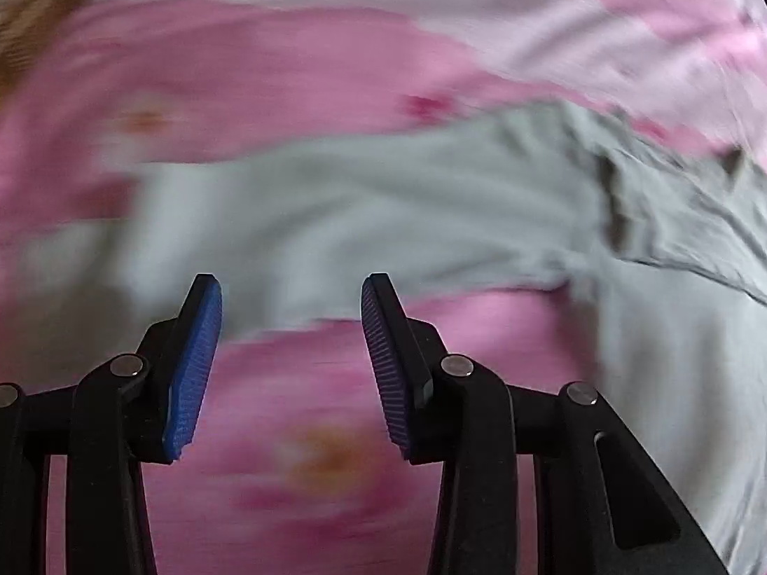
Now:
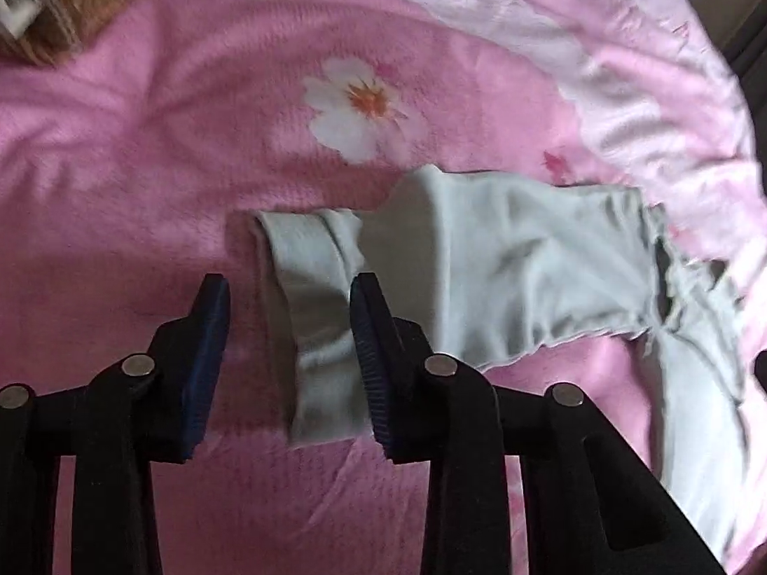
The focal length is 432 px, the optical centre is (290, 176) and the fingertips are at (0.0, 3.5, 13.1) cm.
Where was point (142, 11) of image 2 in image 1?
[17, 104]
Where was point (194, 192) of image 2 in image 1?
[9, 233]
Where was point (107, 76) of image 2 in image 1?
out of view
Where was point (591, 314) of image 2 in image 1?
[441, 270]
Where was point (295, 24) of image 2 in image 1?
[107, 77]
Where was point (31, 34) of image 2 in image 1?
out of view
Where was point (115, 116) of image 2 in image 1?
out of view
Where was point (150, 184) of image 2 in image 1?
out of view
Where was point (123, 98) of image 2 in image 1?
[5, 176]
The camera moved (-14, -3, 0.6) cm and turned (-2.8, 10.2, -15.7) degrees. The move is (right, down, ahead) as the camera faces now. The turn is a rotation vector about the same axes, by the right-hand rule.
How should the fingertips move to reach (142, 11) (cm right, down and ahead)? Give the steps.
Match in image 1: (17, 104)
Lens distortion: too large to triangulate
Depth by eye ≈ 22.0 cm
Right of the camera ≈ -8.3 cm
Down from the camera ≈ -9.3 cm
Offset = (right, down, depth) − fingertips = (-8.3, -9.3, 22.0) − (0.0, 3.5, 13.1) = (-8.3, -12.8, 8.9) cm
Would the fingertips close on that exact spot? no
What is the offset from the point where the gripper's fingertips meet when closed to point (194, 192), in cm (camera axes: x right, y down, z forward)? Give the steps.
Match in image 1: (9, 233)
Lens distortion: too large to triangulate
Depth by eye ≈ 15.1 cm
Right of the camera = (x − centre x) × depth / focal length = (194 − 290) × 15.1 / 432 = -3.4 cm
Down from the camera = (y − centre y) × depth / focal length = (192 − 176) × 15.1 / 432 = 0.6 cm
Offset = (right, down, depth) − fingertips = (-3.4, 0.6, 15.1) − (0.0, 3.5, 13.1) = (-3.4, -2.9, 2.0) cm
Would the fingertips close on that exact spot? no
